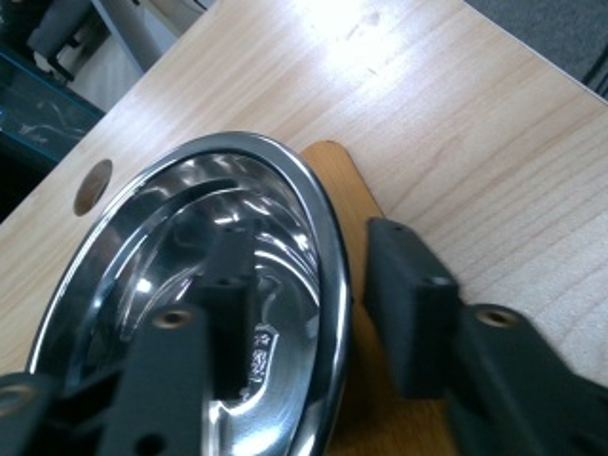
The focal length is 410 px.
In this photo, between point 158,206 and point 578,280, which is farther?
point 158,206

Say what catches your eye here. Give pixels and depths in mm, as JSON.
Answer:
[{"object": "round polished steel bowl", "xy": [143, 263], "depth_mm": 188}, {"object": "flat brown wooden coaster", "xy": [346, 200], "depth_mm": 155}]

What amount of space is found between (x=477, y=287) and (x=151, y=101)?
274mm

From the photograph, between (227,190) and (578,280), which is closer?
(578,280)

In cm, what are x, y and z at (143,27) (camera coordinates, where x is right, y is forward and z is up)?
(-61.5, 153.8, 76.9)

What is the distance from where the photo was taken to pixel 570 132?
12.4 cm

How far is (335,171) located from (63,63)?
3.49m

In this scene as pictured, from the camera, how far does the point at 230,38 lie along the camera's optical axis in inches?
10.72

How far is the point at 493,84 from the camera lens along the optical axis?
0.14m

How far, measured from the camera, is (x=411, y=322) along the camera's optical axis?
0.07 m

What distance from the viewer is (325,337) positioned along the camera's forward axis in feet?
0.27

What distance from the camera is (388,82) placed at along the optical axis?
17.3 centimetres

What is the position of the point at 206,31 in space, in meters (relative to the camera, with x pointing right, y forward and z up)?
(-0.073, 0.301, 0.146)

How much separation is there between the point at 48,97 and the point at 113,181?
1.67m

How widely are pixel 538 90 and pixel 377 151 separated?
5.5 cm

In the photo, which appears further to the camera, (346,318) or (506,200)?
(506,200)

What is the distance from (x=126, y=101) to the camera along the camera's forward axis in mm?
336

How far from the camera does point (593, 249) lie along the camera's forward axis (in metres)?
0.11
